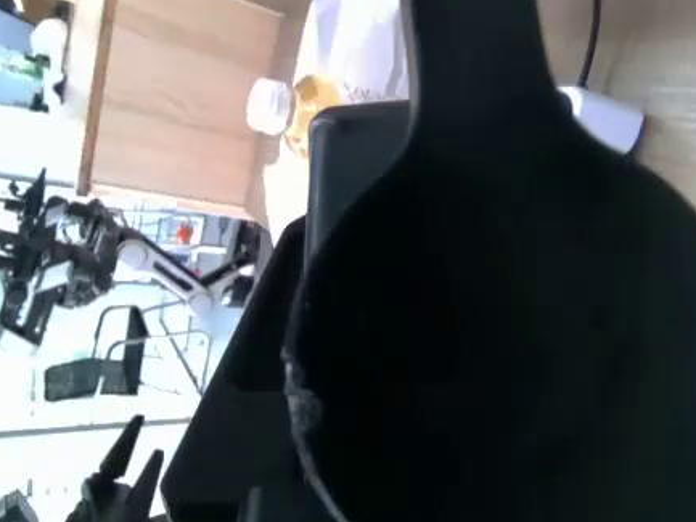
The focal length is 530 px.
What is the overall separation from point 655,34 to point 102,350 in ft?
11.182

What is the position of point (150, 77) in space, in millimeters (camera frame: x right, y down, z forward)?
(-298, -277, 792)

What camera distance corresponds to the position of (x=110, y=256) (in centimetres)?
172.1

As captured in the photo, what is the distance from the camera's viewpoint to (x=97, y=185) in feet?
2.665

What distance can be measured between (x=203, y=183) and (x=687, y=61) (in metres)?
0.723

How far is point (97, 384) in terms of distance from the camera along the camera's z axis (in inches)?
120.13

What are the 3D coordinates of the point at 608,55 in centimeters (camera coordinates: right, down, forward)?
(18.1, -14.3, 35.9)

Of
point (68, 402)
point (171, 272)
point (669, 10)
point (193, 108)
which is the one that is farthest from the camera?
point (68, 402)

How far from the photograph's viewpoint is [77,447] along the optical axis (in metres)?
2.772

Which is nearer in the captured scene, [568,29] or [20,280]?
[568,29]

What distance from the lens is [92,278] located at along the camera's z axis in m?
1.627

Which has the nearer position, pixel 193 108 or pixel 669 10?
pixel 669 10

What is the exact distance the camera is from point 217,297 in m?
2.133

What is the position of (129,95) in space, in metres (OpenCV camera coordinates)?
(-0.328, -0.249, 0.789)

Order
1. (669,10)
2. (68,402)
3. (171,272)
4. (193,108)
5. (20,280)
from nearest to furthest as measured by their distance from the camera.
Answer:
(669,10)
(193,108)
(20,280)
(171,272)
(68,402)

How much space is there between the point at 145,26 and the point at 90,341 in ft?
9.522

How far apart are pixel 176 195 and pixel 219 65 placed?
221 millimetres

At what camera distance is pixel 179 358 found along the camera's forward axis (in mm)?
3466

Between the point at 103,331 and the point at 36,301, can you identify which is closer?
the point at 36,301

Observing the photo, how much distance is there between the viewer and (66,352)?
3.160m

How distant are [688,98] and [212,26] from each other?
27.24 inches

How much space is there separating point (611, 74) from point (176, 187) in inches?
27.15

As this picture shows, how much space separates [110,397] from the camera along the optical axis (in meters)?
3.074
